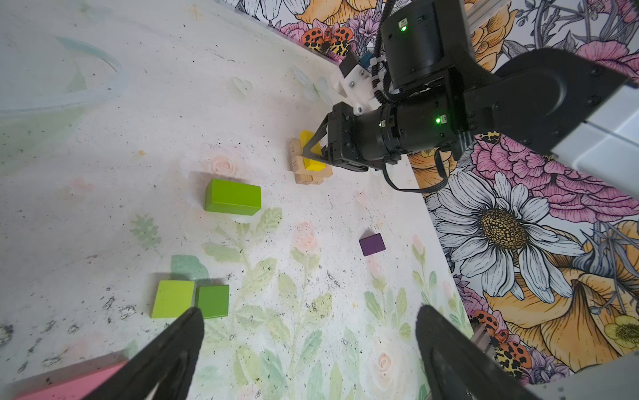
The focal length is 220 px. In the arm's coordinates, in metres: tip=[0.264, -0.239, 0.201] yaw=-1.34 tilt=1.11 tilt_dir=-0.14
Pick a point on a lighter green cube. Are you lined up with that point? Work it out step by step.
Lighter green cube: at (174, 297)
Going straight down, the gripper lands at: (197, 327)
Offset right in the image ≈ -0.030 m
Offset up in the image ≈ 0.022 m
Image right, in the arm's axes = (cos(yaw), sin(yaw)) = (cos(-1.34), sin(-1.34)) = (0.229, -0.973)
Image up, in the arm's axes = (-sin(yaw), cos(yaw)) = (0.973, 0.229)
Move = offset right * image right + offset up * image up = -0.030 * (0.229, -0.973) + 0.022 * (0.973, 0.229) = (0.015, 0.034) m
Goal = tip + move = (0.264, -0.239) + (0.015, 0.034) = (0.279, -0.205) m
Distance to move = sqrt(0.015^2 + 0.034^2) = 0.037 m
Lined up (within 0.02 m)? 0.037 >= 0.02, so no
